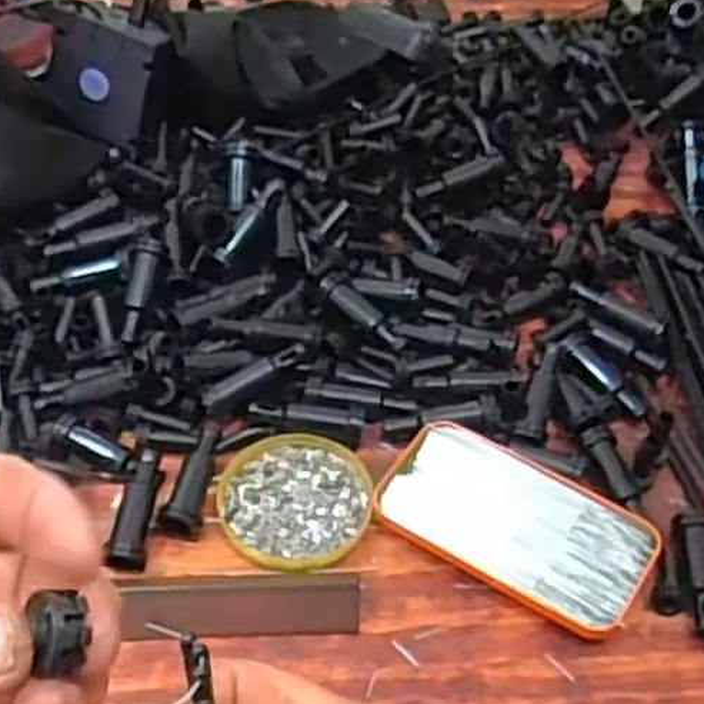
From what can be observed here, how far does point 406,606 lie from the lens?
20.33 inches

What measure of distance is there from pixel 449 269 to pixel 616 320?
11.4 cm

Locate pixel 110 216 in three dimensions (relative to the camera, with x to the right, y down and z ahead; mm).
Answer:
(-161, -90, 676)

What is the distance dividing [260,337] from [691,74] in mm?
444

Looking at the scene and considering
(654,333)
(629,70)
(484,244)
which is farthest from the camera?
(629,70)

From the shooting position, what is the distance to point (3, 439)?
1.880ft

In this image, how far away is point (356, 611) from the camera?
0.509 meters

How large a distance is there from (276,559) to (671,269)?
33.3 cm

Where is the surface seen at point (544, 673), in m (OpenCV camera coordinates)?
(0.097, 0.161, 0.494)

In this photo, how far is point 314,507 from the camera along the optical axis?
55.0 cm

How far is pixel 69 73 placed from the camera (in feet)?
2.292

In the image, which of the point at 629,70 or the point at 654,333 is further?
the point at 629,70

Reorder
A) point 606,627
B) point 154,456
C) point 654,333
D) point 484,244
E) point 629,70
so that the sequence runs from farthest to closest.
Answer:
point 629,70, point 484,244, point 654,333, point 154,456, point 606,627

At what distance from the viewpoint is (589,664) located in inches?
19.55

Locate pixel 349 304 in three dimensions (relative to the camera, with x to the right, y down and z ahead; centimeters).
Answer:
(-0.2, -2.9, 62.2)

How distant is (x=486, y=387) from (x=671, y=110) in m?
0.356

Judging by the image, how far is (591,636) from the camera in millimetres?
502

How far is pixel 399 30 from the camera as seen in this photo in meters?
0.793

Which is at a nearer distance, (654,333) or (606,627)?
(606,627)

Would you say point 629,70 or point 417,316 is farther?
point 629,70

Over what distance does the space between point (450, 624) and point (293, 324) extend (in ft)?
0.686

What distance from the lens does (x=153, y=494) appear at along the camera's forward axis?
0.544 meters

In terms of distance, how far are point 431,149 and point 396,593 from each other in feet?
1.129
